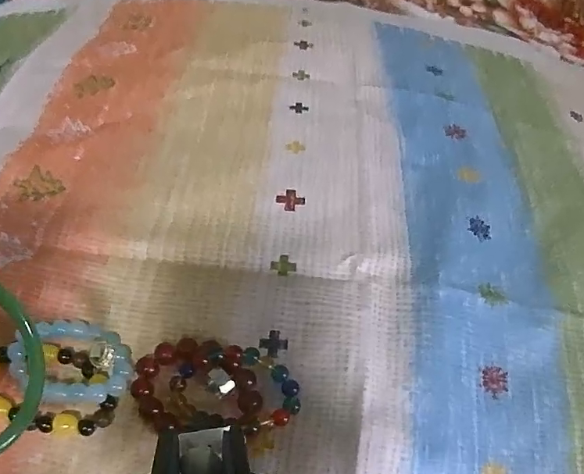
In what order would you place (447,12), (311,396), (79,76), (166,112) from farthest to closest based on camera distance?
(447,12)
(79,76)
(166,112)
(311,396)

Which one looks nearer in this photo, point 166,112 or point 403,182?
point 403,182

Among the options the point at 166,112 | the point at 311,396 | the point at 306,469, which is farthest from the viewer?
the point at 166,112

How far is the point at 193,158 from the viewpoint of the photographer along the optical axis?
1.178ft

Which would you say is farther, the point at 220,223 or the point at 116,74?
the point at 116,74

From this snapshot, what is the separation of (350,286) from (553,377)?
14.9 cm

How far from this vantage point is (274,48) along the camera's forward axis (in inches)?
18.70

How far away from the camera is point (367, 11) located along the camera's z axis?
574 millimetres

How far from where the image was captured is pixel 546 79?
537 mm

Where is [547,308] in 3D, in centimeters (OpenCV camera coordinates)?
(18.3, 4.1, 30.4)

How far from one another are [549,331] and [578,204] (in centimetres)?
15.7

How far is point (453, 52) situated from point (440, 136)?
0.192 metres

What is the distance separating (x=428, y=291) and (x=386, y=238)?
0.047 meters

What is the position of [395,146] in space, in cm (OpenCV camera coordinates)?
(8.6, -7.7, 39.0)

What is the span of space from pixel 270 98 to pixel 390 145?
112 millimetres

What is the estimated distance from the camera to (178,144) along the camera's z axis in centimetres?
36.9

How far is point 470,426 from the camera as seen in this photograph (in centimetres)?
24.5

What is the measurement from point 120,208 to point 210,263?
0.082 metres

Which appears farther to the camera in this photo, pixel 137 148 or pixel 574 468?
pixel 137 148

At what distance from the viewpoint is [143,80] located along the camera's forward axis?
423mm

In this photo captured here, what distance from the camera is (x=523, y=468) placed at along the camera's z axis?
232 mm

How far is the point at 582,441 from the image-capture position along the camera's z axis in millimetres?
245

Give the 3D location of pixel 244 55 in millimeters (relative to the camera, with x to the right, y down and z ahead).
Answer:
(-41, -186, 462)
